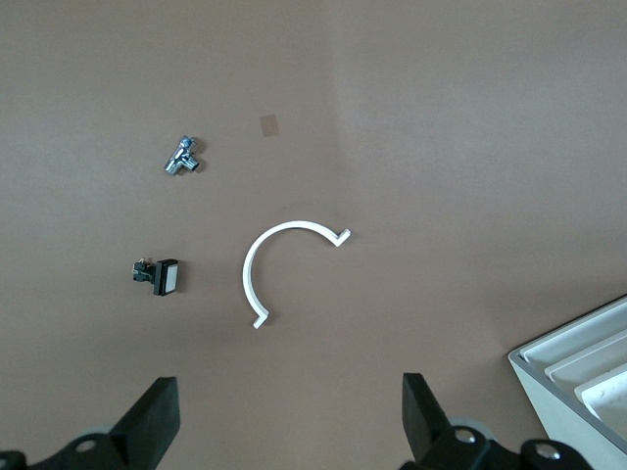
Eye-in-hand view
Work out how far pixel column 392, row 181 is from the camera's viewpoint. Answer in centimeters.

54.9 centimeters.

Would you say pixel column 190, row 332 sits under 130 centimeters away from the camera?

Yes.

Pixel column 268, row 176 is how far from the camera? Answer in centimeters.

55.0 centimeters.

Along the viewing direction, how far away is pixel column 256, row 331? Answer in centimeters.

57.8 centimeters.

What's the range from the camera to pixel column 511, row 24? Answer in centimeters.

52.2 centimeters.

